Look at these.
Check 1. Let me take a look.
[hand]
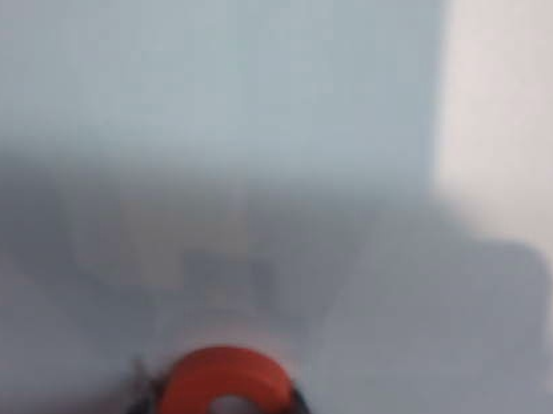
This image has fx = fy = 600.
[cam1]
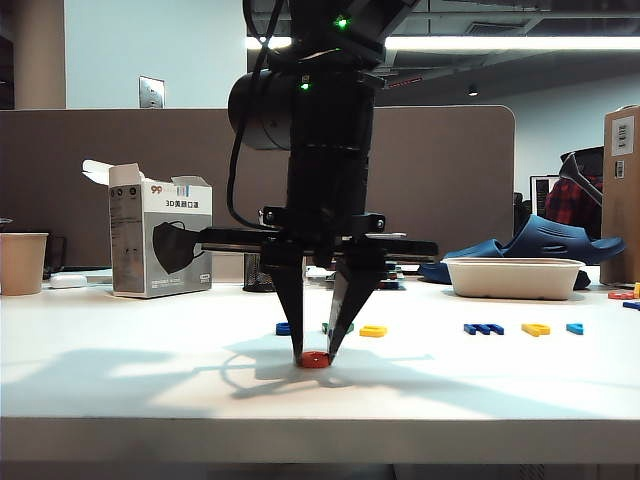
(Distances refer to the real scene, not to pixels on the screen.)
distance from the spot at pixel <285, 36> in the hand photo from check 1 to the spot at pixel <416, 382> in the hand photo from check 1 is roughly 58 millimetres
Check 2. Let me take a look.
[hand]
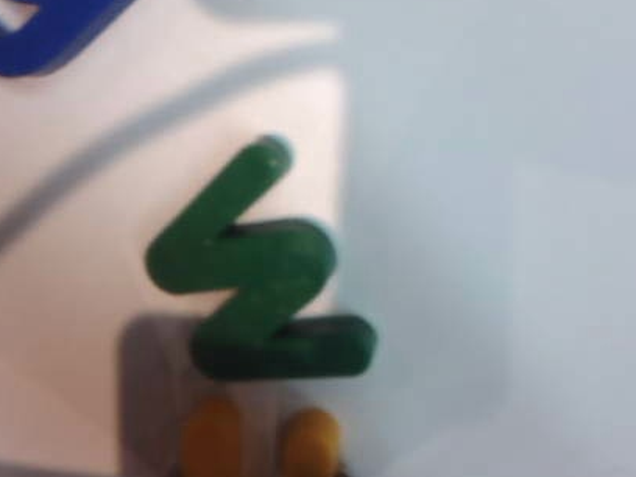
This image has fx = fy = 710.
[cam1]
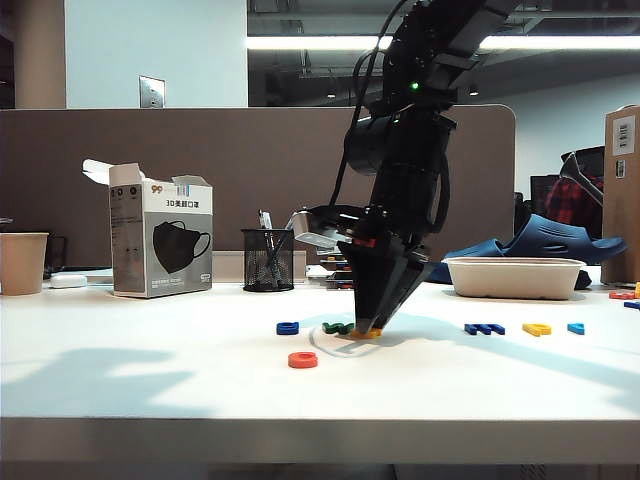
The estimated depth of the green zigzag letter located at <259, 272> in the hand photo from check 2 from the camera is 91 millimetres.
